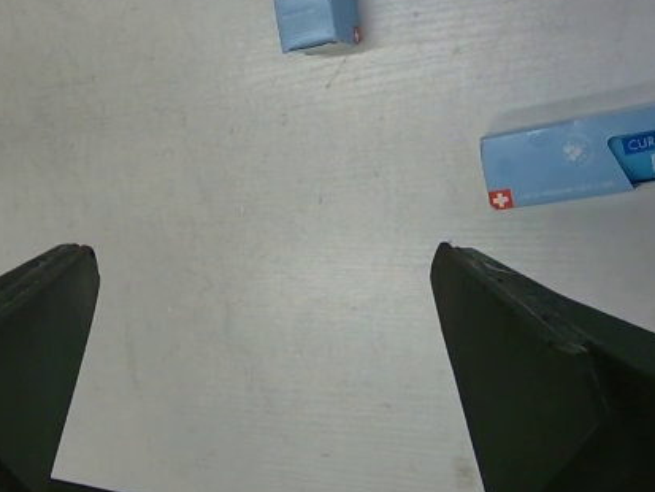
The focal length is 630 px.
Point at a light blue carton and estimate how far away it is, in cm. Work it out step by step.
Location: (603, 154)
Edge pixels: (626, 110), (640, 182)
Apparent size = √((640 − 626)² + (182 − 110)²) = 73 px
True size ≈ 3.4 cm
Distance from the camera = focal length × true size / apparent size = 630 × 3.4 / 73 = 29.3 cm
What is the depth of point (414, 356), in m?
0.365
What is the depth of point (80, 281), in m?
0.136
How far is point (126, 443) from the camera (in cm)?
46.9
